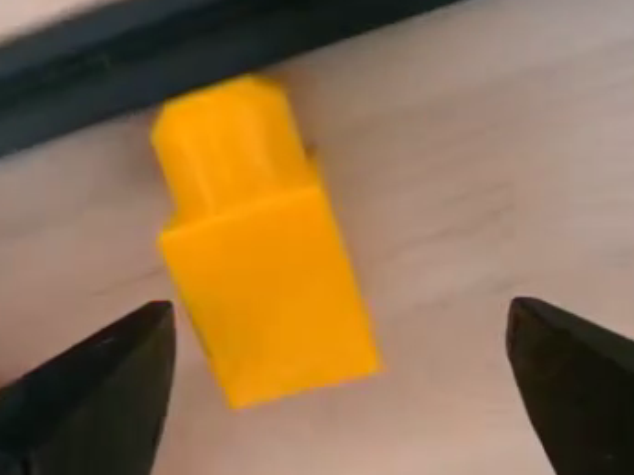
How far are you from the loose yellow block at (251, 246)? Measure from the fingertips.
2.3 centimetres
